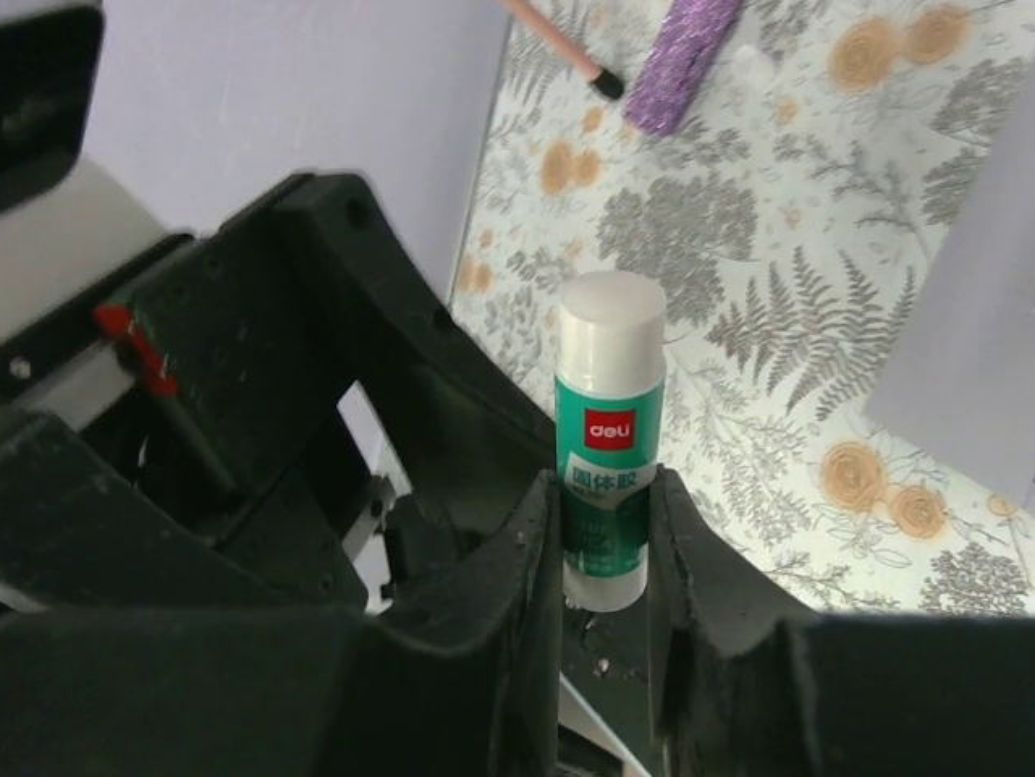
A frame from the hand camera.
Measured across, the green-and-white glue stick comes to 0.7 inches.
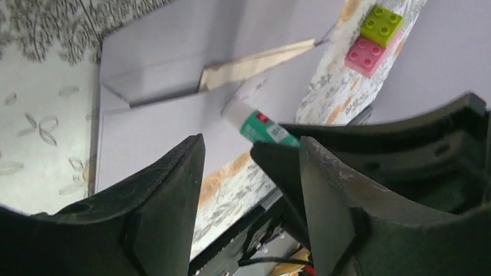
Measured across, the green brick comes to 1.3 inches.
